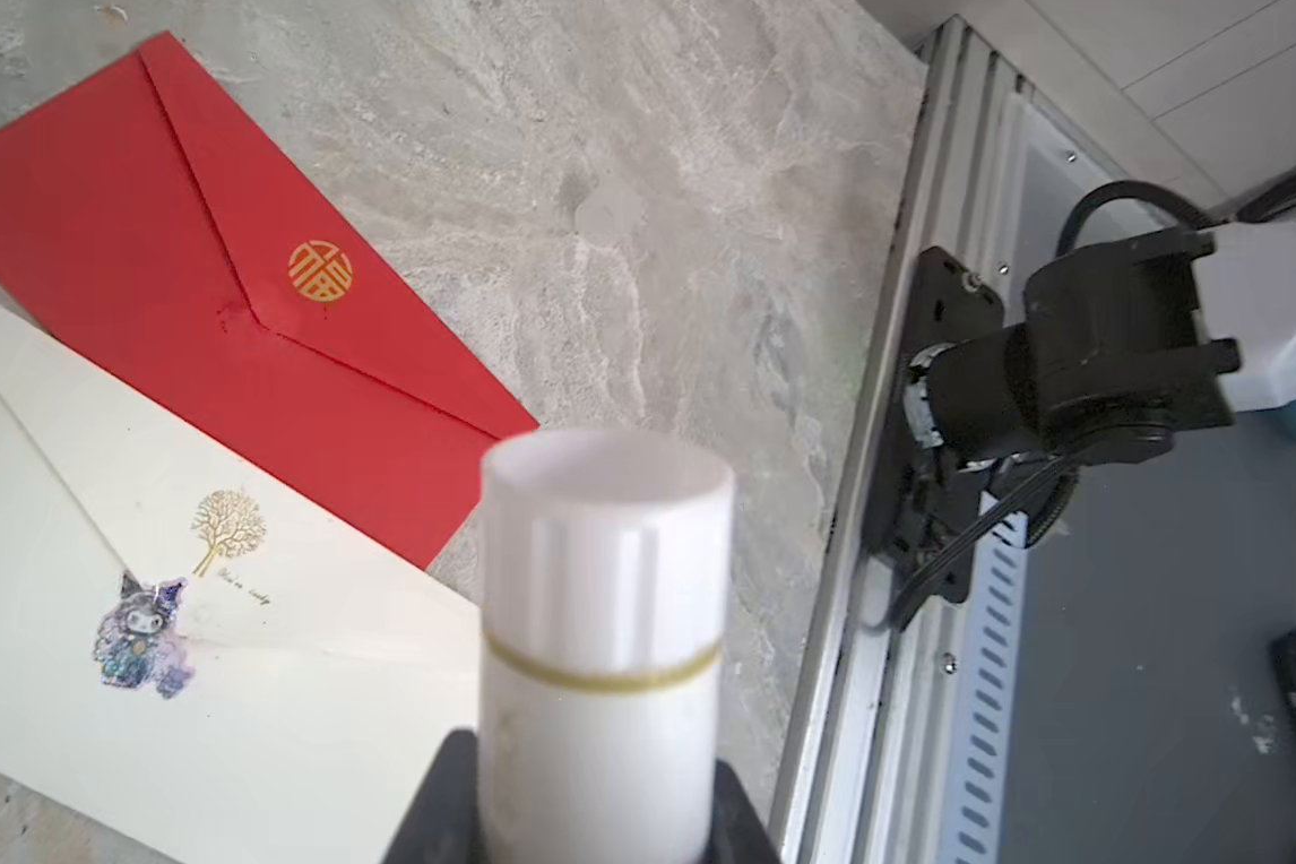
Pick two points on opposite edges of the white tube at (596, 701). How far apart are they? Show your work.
Actual size ≈ 2.3 cm
Endpoints: (481, 701), (717, 701)
Size in pixels = 717 - 481 = 236 px
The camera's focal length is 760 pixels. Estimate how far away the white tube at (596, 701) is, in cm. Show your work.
Depth = focal length * actual size / size in pixels = 760 * 2.3 / 236 = 7.4 cm
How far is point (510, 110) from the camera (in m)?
0.387
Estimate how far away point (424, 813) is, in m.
0.078
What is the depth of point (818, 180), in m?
0.479
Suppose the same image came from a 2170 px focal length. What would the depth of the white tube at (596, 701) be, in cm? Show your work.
Depth = focal length * actual size / size in pixels = 2170 * 2.3 / 236 = 21.1 cm
